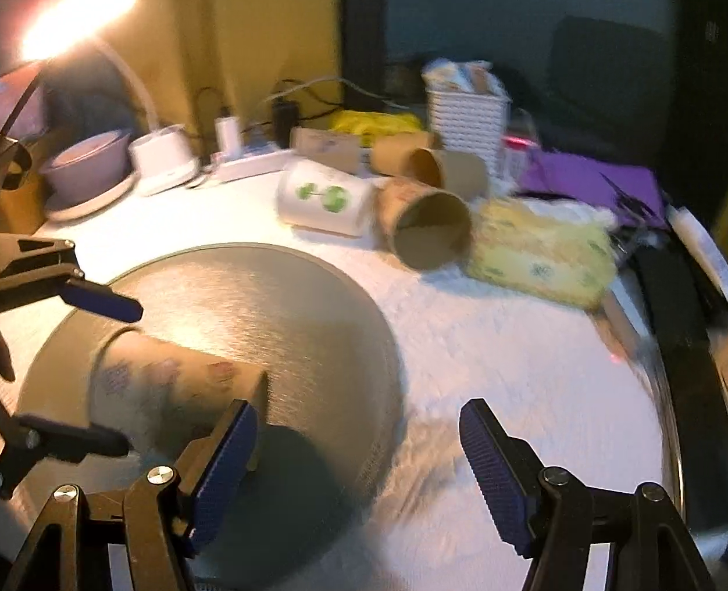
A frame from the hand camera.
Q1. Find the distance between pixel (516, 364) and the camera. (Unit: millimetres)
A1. Maybe 223 mm.

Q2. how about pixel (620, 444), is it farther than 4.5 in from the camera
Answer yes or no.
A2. Yes.

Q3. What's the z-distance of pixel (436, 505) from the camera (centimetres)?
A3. 15.8 cm or so.

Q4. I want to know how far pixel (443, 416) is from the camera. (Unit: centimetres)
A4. It's 19.8 cm away.

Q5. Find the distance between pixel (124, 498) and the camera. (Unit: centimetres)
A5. Approximately 5.9 cm.

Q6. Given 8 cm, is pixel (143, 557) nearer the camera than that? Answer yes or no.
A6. Yes.

